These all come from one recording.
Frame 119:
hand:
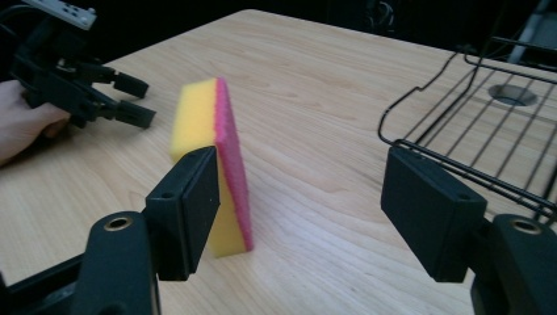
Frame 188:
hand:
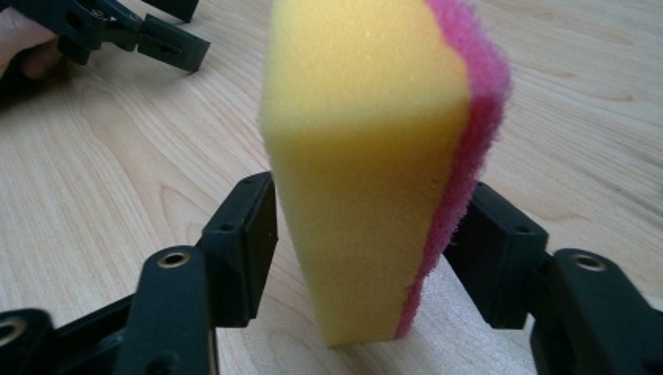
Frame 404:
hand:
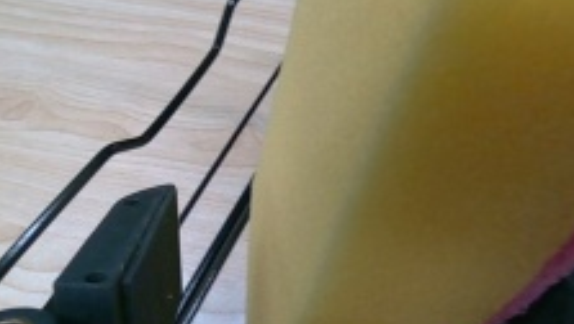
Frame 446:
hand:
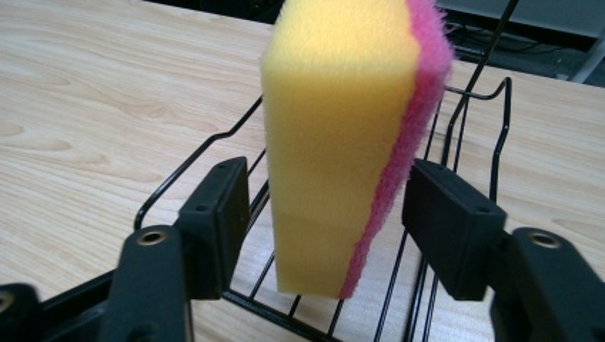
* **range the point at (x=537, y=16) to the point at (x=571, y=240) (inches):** 53
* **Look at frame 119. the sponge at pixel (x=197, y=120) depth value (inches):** 6
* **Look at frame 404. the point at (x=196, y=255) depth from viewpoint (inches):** 8
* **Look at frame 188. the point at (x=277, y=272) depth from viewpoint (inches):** 6
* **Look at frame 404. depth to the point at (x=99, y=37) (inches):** 11
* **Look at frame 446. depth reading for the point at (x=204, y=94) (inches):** 11
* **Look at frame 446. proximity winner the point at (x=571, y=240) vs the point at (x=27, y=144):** point at (x=571, y=240)
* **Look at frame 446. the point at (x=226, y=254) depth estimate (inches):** 3
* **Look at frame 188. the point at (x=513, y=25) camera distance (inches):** 10
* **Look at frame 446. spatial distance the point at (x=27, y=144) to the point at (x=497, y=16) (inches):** 60
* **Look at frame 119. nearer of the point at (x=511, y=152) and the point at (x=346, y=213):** point at (x=346, y=213)
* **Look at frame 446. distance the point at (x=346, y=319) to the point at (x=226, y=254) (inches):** 4
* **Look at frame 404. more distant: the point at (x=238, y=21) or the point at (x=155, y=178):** point at (x=238, y=21)
